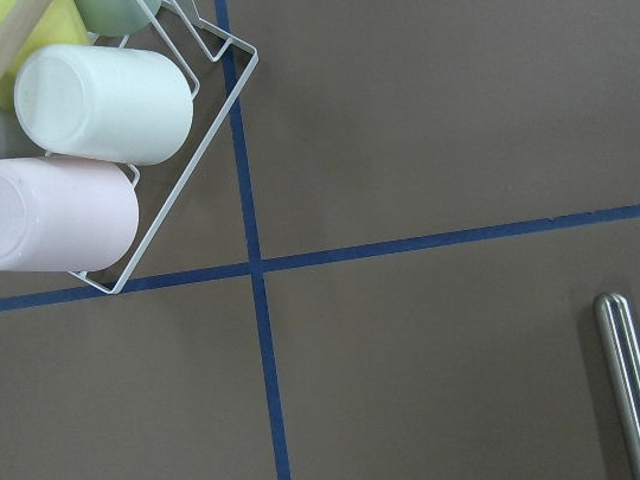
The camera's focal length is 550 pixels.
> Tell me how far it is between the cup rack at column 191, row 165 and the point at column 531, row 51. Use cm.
29.2
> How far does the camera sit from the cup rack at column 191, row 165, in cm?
43.5
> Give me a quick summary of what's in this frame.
A white wire rack holding pastel cups sits at the upper left of a grey-brown surface marked with crossing blue lines, with a shiny metal rod at the right edge.
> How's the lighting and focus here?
Dim but even, reasonably sharp
